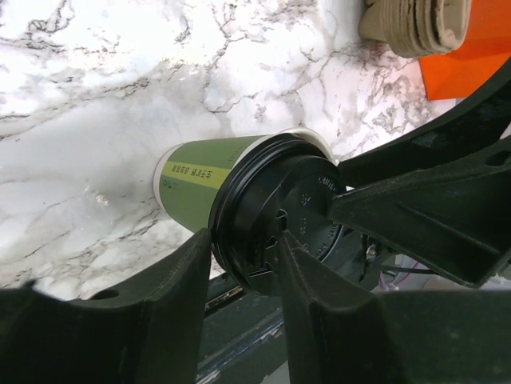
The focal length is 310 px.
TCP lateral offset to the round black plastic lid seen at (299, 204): 2.8cm to the right
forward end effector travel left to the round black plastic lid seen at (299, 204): 1.6cm
